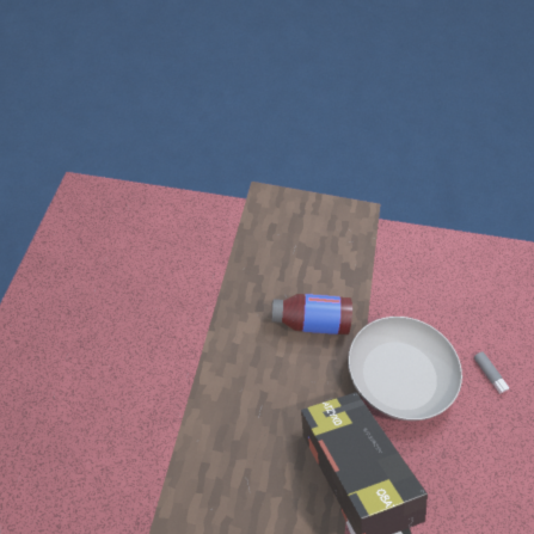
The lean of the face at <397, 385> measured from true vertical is 90°.
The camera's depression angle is 54°.
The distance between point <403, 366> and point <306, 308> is 5.7 inches.
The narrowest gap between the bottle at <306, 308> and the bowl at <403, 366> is 0.5 inches.
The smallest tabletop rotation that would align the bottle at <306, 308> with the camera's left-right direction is 4°.
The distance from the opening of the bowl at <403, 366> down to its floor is 1.1 inches.
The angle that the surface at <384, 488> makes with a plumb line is 65°.
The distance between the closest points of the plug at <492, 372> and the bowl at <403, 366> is 1.6 inches.
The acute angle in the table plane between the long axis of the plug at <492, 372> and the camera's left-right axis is 65°.
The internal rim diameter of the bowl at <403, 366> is 5.4 inches.
